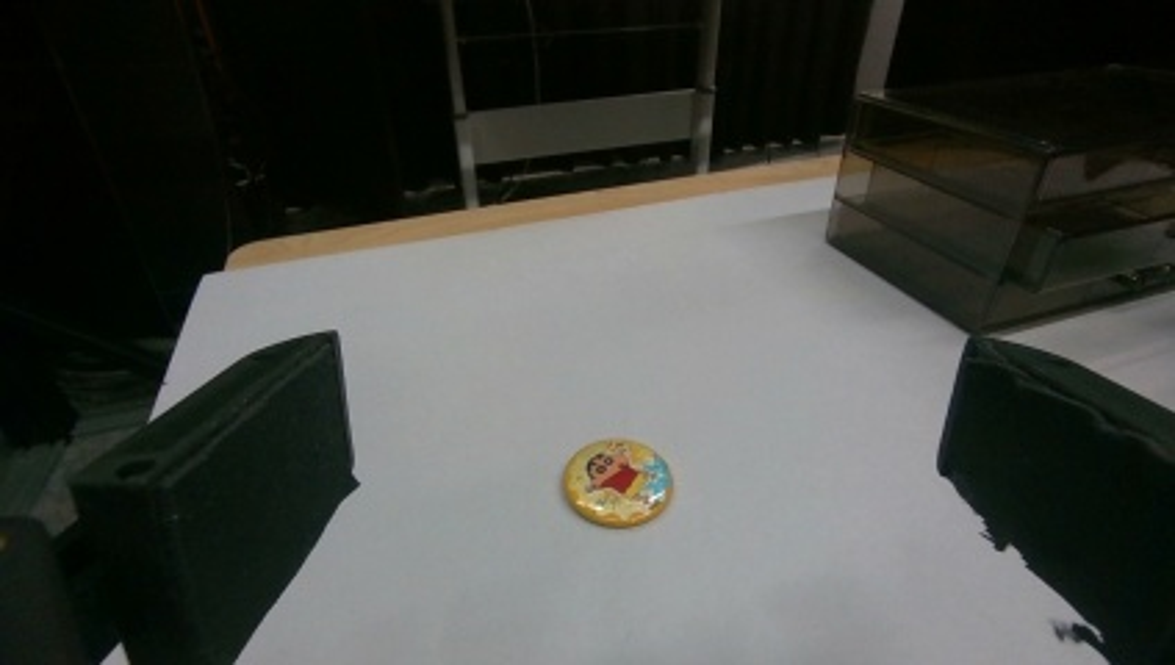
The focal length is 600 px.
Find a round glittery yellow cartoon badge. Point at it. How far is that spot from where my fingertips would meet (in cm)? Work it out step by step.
Where the fingertips would meet: pixel (638, 373), depth ~ 11.4 cm
Round glittery yellow cartoon badge: pixel (619, 480), depth ~ 24.3 cm
Ahead = object depth - fingertip depth = 24.3 - 11.4 = 12.9 cm
Right of the fingertips ~ 0.3 cm
Down from the fingertips ~ 5.2 cm
Distance = sqrt(ahead**2 + right**2 + down**2) = sqrt(12.9**2 + 0.3**2 + 5.2**2) = 13.9 cm
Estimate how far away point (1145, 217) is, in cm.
32.6
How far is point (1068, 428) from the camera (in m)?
0.074
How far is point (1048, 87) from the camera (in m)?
0.375
